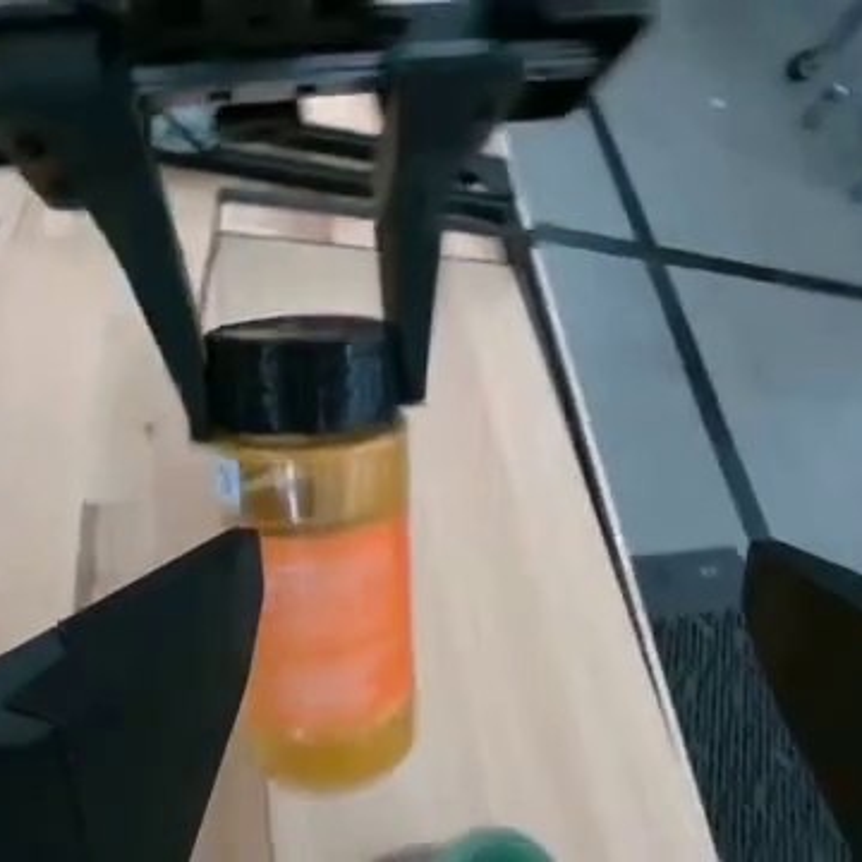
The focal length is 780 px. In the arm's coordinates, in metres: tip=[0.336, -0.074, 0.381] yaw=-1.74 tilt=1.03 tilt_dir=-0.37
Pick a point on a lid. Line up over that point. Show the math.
Lid: pixel (300, 369)
Spot straight below the gripper: (347, 748)
Offset right in the image ≈ -0.029 m
Offset up in the image ≈ 0.057 m
Image right, in the arm's axes = (cos(yaw), sin(yaw)) = (cos(-1.74), sin(-1.74)) = (-0.168, -0.986)
Image up, in the arm's axes = (-sin(yaw), cos(yaw)) = (0.986, -0.168)
Move = offset right * image right + offset up * image up = -0.029 * (-0.168, -0.986) + 0.057 * (0.986, -0.168) = (0.061, 0.019) m
New position = tip + move = (0.336, -0.074) + (0.061, 0.019) = (0.397, -0.055) m
Length of the move = sqrt(0.061^2 + 0.019^2) = 0.064 m
Lined up already (within 0.02 m)? 0.064 >= 0.02, so no
